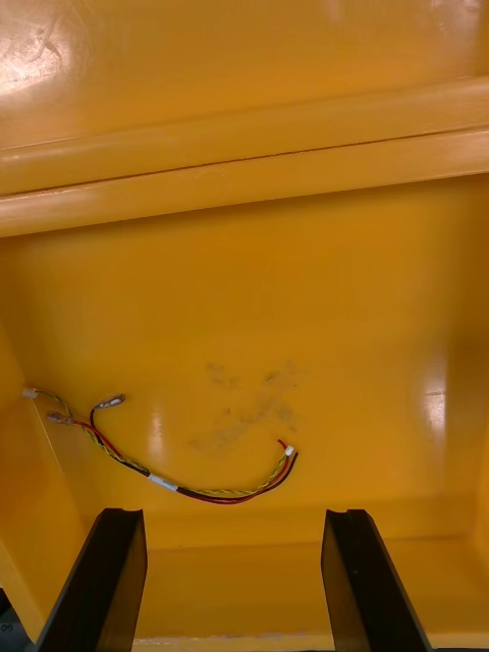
From where this photo was taken, how far away is the spot at pixel (236, 374), in millimeters?

Approx. 253 mm.

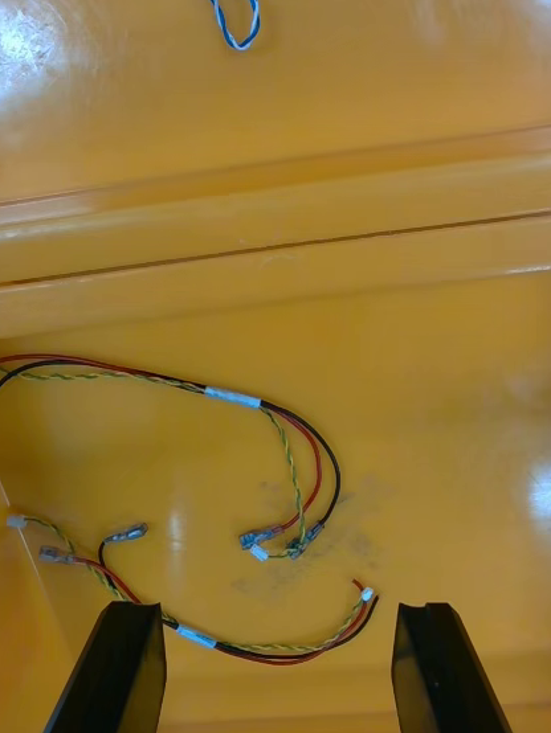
From where this photo was taken, how far away is the spot at pixel (519, 564), in millimeters?

Approx. 256 mm.

